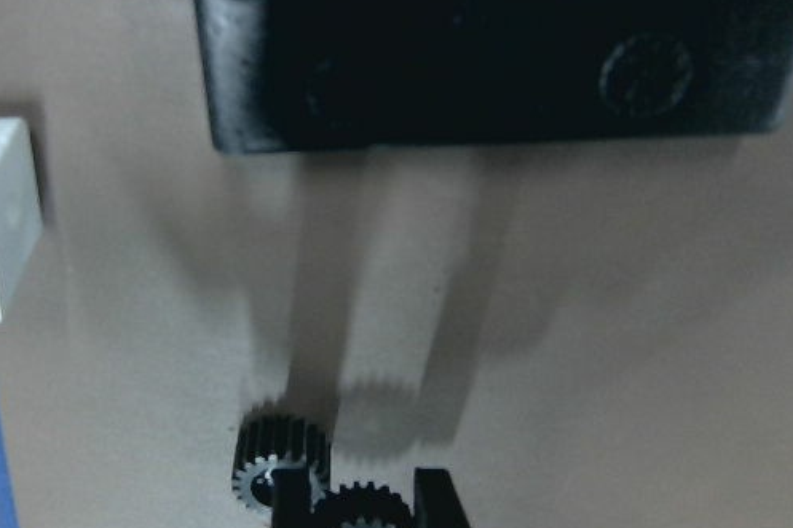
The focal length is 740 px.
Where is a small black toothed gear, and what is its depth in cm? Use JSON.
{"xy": [273, 444], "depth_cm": 15.6}
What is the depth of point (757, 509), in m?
0.177
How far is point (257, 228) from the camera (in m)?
0.138
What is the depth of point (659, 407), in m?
0.160
